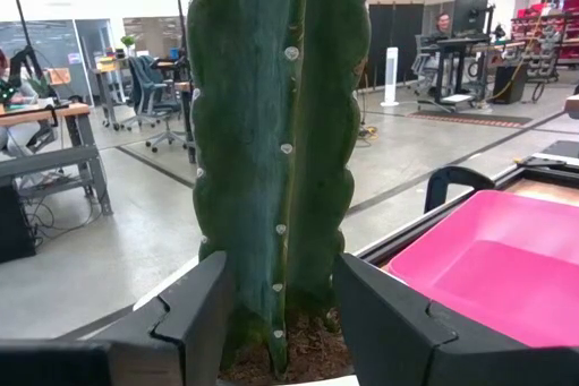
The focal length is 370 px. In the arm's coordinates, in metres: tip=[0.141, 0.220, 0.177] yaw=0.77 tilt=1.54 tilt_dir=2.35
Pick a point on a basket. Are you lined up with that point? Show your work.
Basket: at (502, 272)
Spot straight below the gripper: below the image
Gap right in the image ~ 0.261 m
Gap up in the image ~ 0.273 m
Image right, in the arm's axes = (cos(yaw), sin(yaw)) = (cos(0.77), sin(0.77)) = (0.718, 0.696)
Image up, in the arm's axes = (-sin(yaw), cos(yaw)) = (-0.696, 0.718)
Move = gap right * image right + gap up * image up = 0.261 * (0.718, 0.696) + 0.273 * (-0.696, 0.718) = (-0.003, 0.378) m
New position = tip + move = (0.141, 0.220) + (-0.003, 0.378) = (0.138, 0.598) m
Distance to move = sqrt((-0.003)**2 + 0.378**2) = 0.378 m
Lined up (within 0.02 m)? 0.378 >= 0.02, so no
